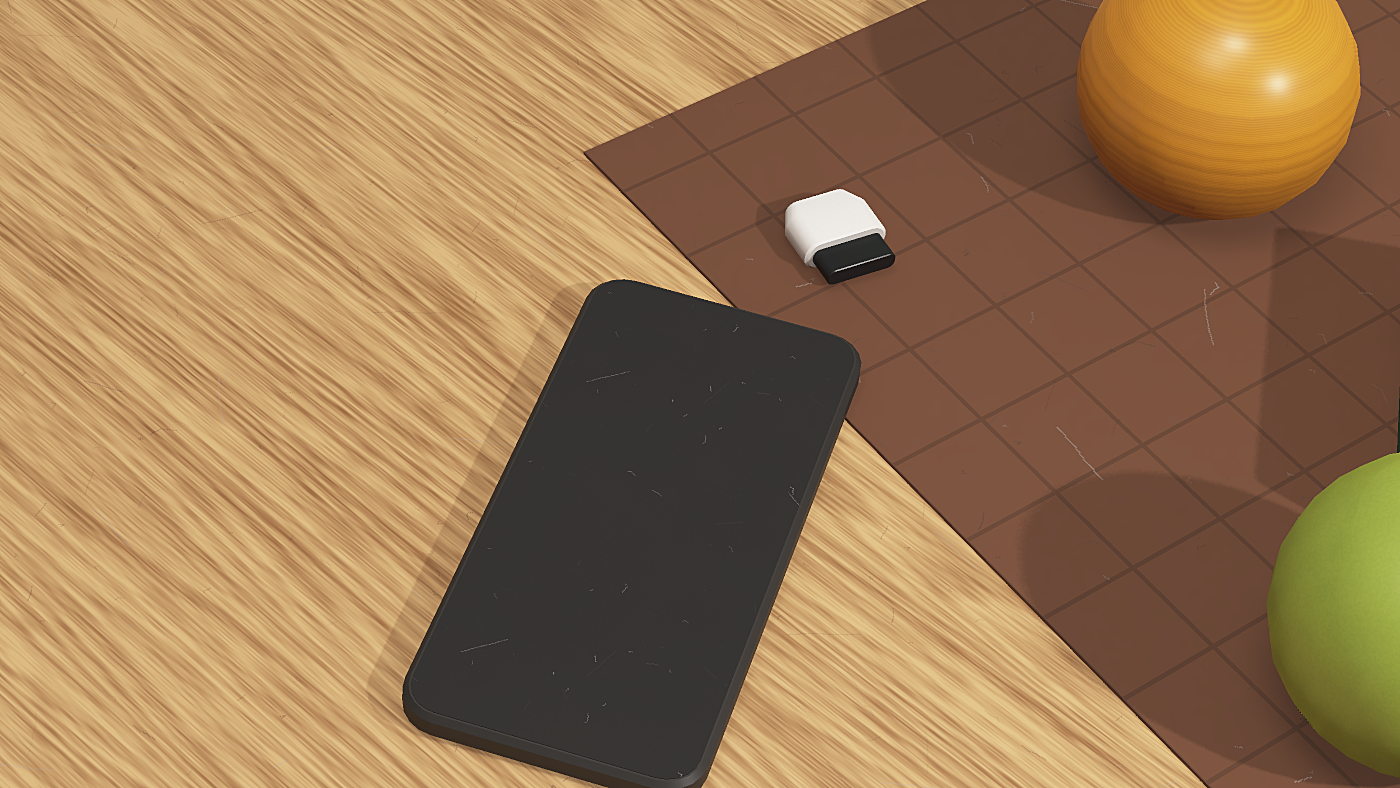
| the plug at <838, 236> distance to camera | 89.4 cm. |
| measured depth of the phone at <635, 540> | 81.6 cm. |
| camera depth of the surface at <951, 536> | 83.7 cm. |
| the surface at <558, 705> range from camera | 77.9 cm. |
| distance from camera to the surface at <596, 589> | 80.4 cm. |
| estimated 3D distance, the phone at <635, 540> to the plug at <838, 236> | 12.4 cm. |
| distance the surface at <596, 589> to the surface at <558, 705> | 3.7 cm. |
